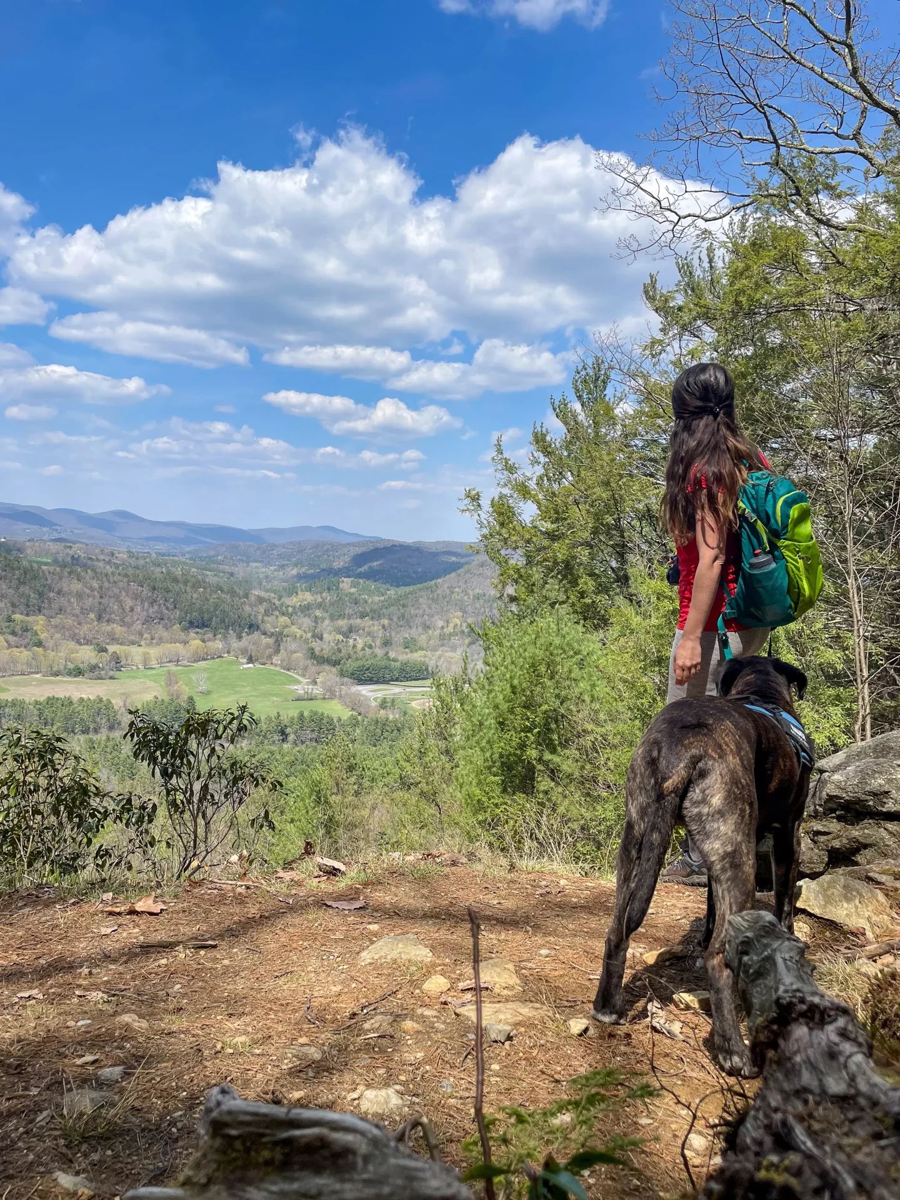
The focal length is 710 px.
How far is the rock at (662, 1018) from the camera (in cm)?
255.3
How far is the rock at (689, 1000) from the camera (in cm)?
273.6
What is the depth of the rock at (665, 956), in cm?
329.5
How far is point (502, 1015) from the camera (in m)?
2.71
